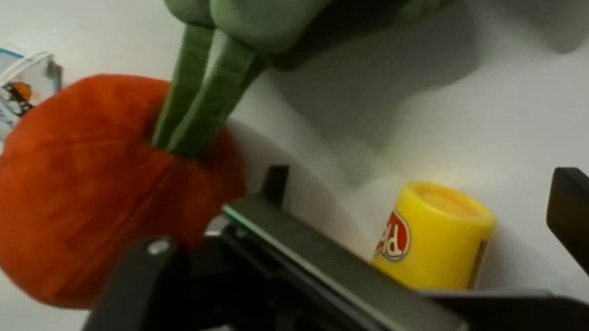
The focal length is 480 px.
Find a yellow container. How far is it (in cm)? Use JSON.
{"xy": [437, 232], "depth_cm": 17.3}
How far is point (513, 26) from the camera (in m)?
0.185
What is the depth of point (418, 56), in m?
0.188
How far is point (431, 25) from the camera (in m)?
0.184
